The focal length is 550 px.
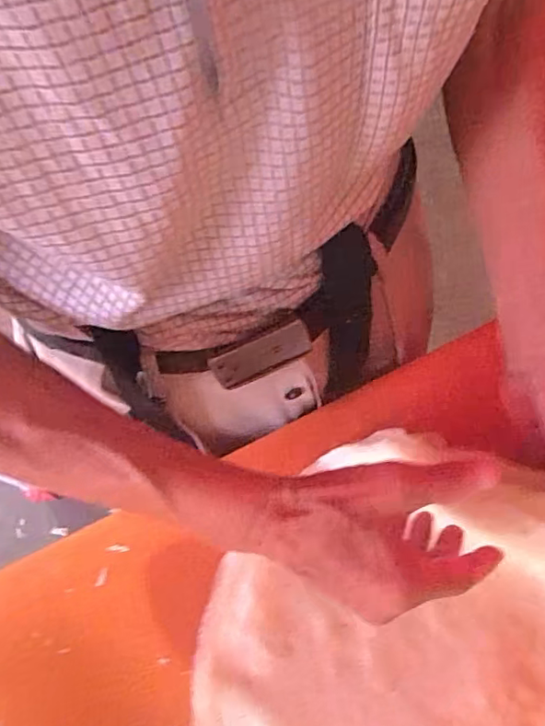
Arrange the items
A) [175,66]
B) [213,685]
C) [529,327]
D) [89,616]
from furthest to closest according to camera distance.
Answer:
1. [89,616]
2. [213,685]
3. [529,327]
4. [175,66]

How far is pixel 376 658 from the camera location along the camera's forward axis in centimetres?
36.6

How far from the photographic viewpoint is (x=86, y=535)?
1.451ft

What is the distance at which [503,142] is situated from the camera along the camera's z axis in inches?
13.53

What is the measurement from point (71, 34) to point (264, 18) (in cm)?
6.3

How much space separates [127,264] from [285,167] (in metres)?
0.080

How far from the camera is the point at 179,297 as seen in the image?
301mm

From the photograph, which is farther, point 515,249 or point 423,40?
point 515,249

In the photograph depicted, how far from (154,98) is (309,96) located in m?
0.060

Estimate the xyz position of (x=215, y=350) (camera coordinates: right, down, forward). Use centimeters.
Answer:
(-3.3, -0.6, 35.9)

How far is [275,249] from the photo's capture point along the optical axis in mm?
289

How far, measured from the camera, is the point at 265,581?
396 mm

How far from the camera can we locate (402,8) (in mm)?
219

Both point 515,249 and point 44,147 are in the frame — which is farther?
point 515,249

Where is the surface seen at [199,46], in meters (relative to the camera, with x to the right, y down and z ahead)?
(-0.022, -0.103, 0.199)

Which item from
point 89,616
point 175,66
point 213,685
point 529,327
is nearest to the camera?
point 175,66

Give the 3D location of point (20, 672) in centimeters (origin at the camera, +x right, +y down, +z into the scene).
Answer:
(-18.3, 23.0, 41.1)

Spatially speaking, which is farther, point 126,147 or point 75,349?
point 75,349

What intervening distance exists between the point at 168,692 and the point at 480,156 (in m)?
0.429

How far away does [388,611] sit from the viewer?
0.275 meters

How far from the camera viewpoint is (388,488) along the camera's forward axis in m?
0.274

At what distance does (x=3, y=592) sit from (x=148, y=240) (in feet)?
1.092

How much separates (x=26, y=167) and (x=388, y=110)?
5.89 inches
